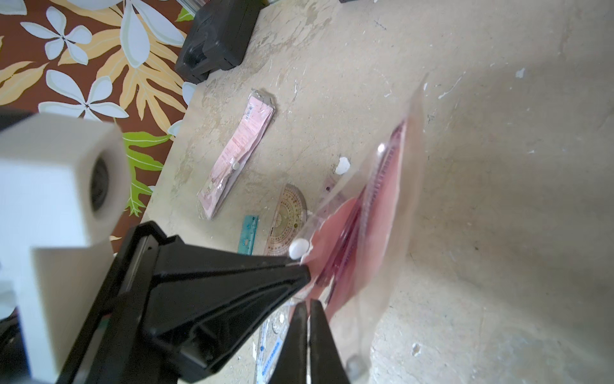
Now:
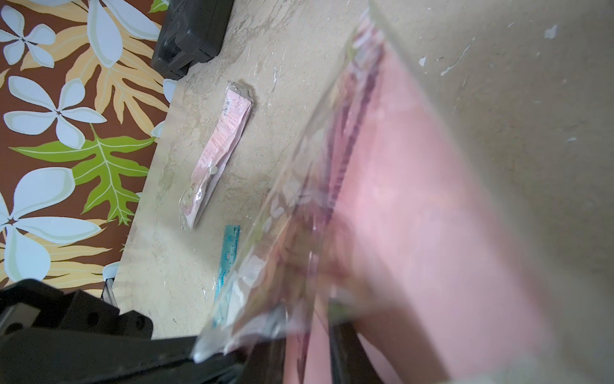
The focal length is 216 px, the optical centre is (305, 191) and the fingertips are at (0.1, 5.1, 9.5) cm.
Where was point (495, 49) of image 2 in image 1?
[480, 82]
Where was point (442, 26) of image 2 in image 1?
[441, 60]
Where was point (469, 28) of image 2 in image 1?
[461, 64]
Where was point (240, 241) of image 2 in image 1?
[259, 229]
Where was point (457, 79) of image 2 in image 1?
[451, 102]
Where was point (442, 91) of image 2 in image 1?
[438, 110]
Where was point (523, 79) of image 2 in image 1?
[499, 106]
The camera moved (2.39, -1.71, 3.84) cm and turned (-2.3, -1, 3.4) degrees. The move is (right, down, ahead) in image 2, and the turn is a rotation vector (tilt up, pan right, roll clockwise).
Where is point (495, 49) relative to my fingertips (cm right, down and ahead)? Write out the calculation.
Match in image 1: (480, 82)
Lens distortion: small
Corrected for the turn = (480, 82) rotated by (2.3, 1, -3.4) degrees = (483, 58)
Disparity in x = 483 - 495 = -12 px
Pixels from centre = 483 - 305 = 178 px
Depth = (focal length * move right - pixels from centre * move ahead) / disparity = (216 * 2.39 - 178 * 3.84) / (-12) = (516.24 - 683.52) / (-12) = -167.28 / (-12) = 13.9 cm
Right of the camera: about 12.3 cm
Down from the camera: about -8.5 cm
From the fingertips = (right, down, depth) - fingertips = (12.3, -8.5, 13.9) - (0.1, 5.1, 9.5) = (12.2, -13.6, 4.4) cm
Between the fingers? no
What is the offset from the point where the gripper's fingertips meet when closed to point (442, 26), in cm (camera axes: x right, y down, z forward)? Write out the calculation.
Match in image 1: (441, 60)
Lens distortion: small
Corrected for the turn = (441, 60) rotated by (2.3, 1, -3.4) degrees = (441, 38)
Disparity in y = 38 - 26 = 12 px
Pixels from centre = 38 - 191 = -153 px
Depth = (focal length * move down - pixels from centre * move ahead) / disparity = (216 * (-1.71) - (-153) * 3.84) / 12 = (-369.36 - (-587.52)) / 12 = 218.16 / 12 = 18.2 cm
Right of the camera: about 11.6 cm
Down from the camera: about -13.0 cm
From the fingertips = (right, down, depth) - fingertips = (11.6, -13.0, 18.2) - (0.1, 5.1, 9.5) = (11.5, -18.1, 8.7) cm
Between the fingers? no
